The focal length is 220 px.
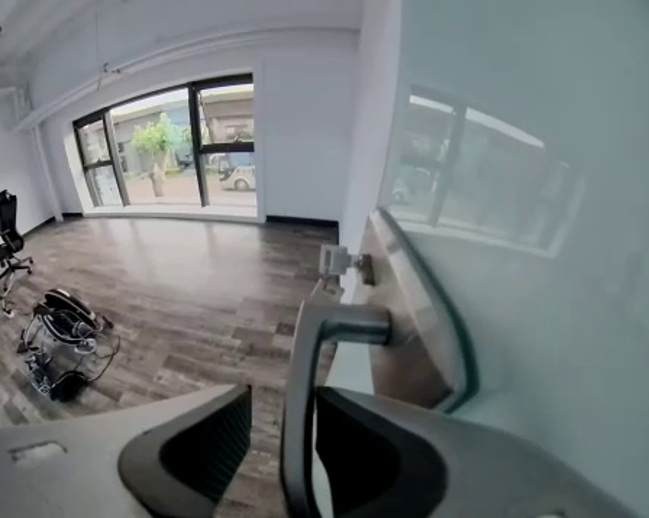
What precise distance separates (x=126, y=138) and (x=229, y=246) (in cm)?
274.2

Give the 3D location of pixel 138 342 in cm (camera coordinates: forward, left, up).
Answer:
(101.7, 116.8, -52.5)

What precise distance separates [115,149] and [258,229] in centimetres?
293.8

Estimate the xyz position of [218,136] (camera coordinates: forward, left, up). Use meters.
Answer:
(2.460, 1.325, 1.642)

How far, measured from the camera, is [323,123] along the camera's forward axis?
214.7 cm

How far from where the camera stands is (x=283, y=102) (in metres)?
2.050

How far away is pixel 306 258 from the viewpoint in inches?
82.76

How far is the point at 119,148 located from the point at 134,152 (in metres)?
0.346

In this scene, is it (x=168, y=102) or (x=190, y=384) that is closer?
(x=190, y=384)

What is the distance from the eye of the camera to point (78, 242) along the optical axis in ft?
6.192

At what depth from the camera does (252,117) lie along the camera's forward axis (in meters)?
2.350

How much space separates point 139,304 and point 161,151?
252.1 centimetres

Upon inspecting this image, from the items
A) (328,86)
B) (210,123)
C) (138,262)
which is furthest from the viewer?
(210,123)

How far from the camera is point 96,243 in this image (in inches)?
75.23

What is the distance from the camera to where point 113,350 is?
0.912 m

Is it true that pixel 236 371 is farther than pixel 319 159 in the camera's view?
No

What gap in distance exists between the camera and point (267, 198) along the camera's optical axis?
2.639 m

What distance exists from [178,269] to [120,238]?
1387 mm

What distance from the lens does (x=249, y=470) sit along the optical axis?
63.5 centimetres

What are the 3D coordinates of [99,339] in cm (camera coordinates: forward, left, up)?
(93.7, 150.0, -53.0)

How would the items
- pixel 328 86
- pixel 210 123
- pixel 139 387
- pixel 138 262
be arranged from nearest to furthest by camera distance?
pixel 139 387 < pixel 138 262 < pixel 328 86 < pixel 210 123

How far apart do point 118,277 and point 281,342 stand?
1726mm

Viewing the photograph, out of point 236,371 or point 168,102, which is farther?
point 168,102
